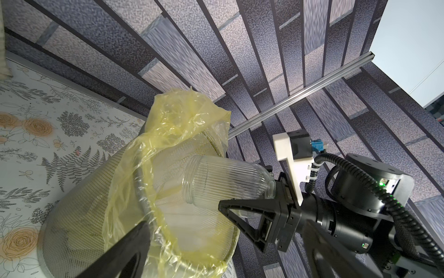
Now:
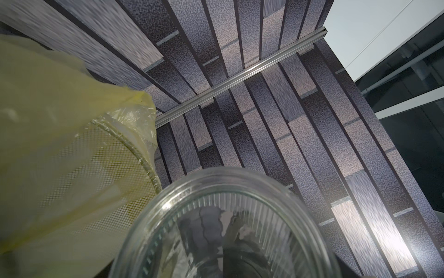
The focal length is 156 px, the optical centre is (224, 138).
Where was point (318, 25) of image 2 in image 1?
[363, 51]
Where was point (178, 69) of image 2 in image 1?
[235, 100]
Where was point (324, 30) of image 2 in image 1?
[371, 54]
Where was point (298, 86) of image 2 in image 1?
[346, 108]
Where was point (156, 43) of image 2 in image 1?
[222, 84]
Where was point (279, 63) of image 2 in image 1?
[324, 88]
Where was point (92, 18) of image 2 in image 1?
[188, 75]
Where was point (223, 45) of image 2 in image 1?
[270, 79]
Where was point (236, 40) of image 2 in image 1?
[281, 74]
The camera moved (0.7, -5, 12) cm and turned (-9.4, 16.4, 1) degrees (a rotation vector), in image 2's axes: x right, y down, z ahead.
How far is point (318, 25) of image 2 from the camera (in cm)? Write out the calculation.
In image 1: (363, 51)
Lens distortion: small, but non-square pixels can throw off triangulation
Depth ≈ 68.2 cm
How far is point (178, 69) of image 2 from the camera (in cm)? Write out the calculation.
In image 1: (235, 100)
Lens distortion: small, but non-square pixels can throw off triangulation
Depth ≈ 56.6 cm
